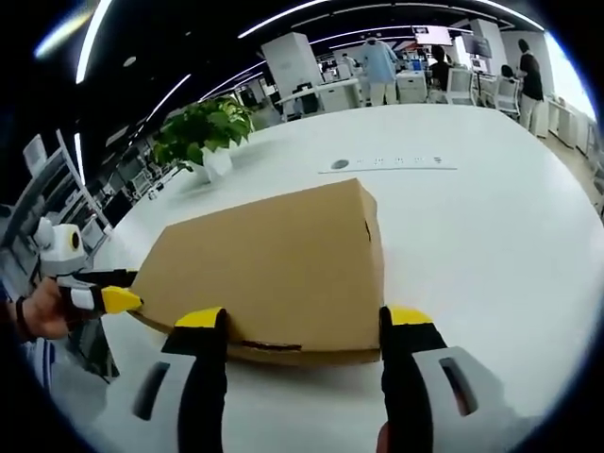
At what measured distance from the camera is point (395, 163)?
0.356 metres

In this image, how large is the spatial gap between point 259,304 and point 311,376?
0.103m

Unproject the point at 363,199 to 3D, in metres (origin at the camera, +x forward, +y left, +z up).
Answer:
(0.154, -0.049, 0.019)

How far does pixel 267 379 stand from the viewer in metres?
0.149

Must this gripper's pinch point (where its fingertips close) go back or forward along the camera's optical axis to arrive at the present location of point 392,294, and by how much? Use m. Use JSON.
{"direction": "forward", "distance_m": 0.052}

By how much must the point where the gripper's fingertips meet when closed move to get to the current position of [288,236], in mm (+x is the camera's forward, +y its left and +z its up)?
(18, 22, 46)

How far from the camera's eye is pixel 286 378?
146 mm

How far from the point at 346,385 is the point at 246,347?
0.104 m

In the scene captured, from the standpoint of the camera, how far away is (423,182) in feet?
0.942

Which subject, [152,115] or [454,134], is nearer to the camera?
[454,134]

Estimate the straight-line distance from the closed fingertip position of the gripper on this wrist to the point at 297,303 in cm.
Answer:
3.1

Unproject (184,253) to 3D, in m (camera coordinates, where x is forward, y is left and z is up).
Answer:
(0.182, 0.125, -0.032)

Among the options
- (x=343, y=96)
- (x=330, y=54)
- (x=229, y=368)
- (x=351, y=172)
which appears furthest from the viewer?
(x=330, y=54)

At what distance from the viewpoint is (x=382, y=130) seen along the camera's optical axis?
511 mm

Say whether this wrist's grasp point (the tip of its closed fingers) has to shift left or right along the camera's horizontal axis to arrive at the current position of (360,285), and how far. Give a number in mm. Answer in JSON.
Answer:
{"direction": "right", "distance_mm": 19}

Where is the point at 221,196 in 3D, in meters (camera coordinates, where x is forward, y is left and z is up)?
(0.515, 0.225, 0.073)

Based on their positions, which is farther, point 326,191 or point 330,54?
point 330,54

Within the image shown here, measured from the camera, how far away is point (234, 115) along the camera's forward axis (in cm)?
54.7

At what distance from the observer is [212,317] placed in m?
0.095

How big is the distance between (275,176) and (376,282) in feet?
1.421

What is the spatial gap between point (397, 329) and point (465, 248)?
18.1cm

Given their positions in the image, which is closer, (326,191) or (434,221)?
(326,191)

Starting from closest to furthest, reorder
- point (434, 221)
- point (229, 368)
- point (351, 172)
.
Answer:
point (229, 368)
point (434, 221)
point (351, 172)

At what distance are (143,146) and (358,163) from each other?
6.661 metres

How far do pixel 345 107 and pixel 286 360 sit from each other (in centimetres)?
313.3

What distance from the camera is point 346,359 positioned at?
3.22 inches

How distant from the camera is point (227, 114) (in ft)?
1.747
